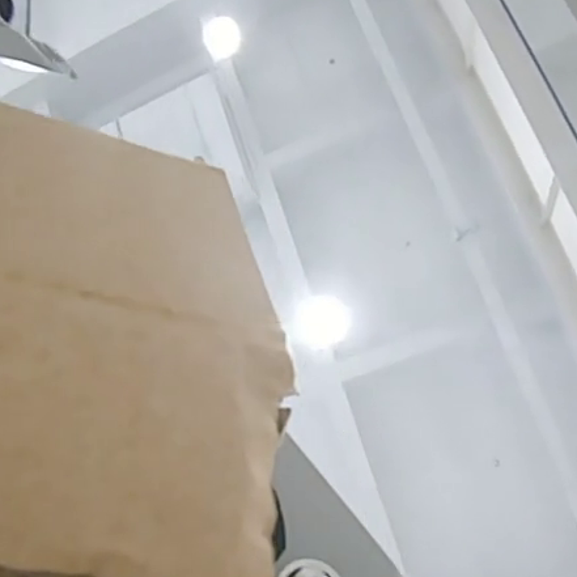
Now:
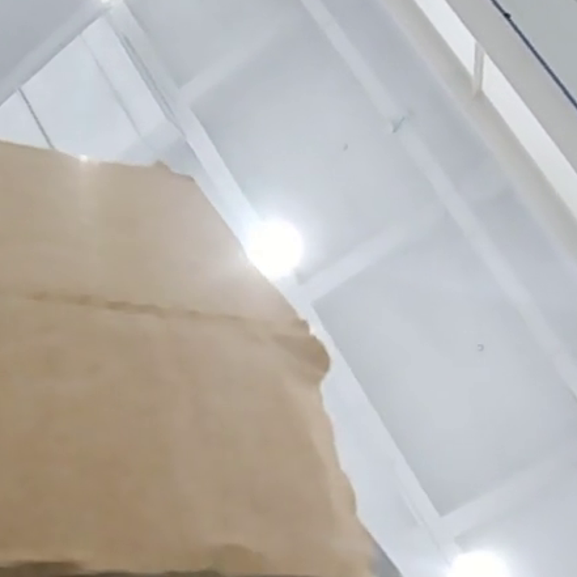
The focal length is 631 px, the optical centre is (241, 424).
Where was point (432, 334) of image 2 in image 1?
[454, 439]
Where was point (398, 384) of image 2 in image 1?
[410, 480]
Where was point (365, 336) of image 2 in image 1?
[388, 426]
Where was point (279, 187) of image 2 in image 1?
[337, 266]
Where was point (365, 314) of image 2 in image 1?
[393, 405]
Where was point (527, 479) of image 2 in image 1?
out of view
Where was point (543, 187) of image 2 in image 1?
out of view
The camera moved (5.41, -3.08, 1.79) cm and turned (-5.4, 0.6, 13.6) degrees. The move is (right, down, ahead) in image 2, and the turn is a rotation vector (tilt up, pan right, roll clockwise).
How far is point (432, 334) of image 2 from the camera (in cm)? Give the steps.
Match in image 1: (454, 439)
Lens distortion: small
With the camera's turn undone = (454, 439) rotated by (5.4, -0.6, -13.6) degrees = (438, 330)
Disparity in x = 438 − 432 = 6 px, too small to triangulate
Estimated depth ≈ 542.8 cm
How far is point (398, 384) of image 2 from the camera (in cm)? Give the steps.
Match in image 1: (410, 480)
Lens distortion: small
With the camera's turn undone = (410, 480) rotated by (5.4, -0.6, -13.6) degrees = (404, 381)
Disparity in x = 404 − 398 = 6 px, too small to triangulate
Estimated depth ≈ 555.7 cm
